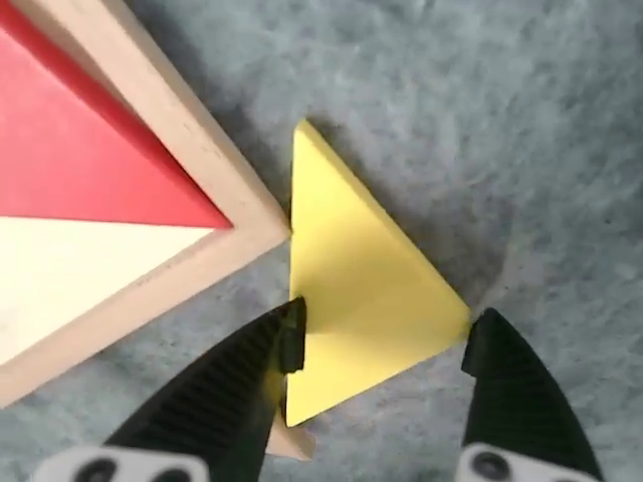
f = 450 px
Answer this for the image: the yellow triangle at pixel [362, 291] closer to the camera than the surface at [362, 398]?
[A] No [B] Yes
B
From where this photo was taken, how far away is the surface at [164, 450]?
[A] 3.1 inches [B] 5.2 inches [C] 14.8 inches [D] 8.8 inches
A
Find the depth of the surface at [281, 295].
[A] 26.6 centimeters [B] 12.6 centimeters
B
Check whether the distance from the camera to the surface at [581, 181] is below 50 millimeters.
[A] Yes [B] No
B
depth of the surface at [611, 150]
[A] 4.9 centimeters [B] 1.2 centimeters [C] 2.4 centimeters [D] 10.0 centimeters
D
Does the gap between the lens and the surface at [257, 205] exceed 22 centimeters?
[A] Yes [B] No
B
